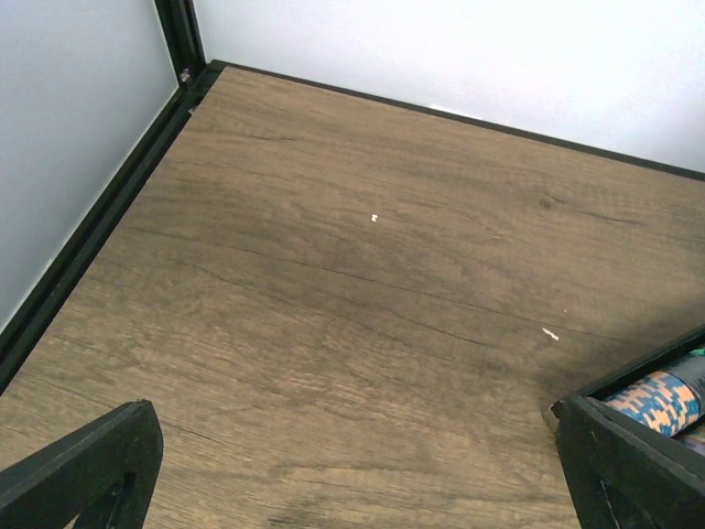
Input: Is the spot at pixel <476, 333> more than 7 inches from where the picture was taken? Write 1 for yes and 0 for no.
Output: 1
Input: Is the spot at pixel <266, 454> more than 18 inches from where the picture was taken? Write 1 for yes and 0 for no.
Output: 0
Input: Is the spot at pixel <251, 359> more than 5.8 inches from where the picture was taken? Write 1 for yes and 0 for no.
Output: 1
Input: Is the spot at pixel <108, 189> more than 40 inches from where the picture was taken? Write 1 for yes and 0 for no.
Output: 0
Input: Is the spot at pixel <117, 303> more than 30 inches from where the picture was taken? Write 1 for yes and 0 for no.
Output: 0
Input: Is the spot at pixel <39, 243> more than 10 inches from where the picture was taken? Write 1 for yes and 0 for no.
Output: 1
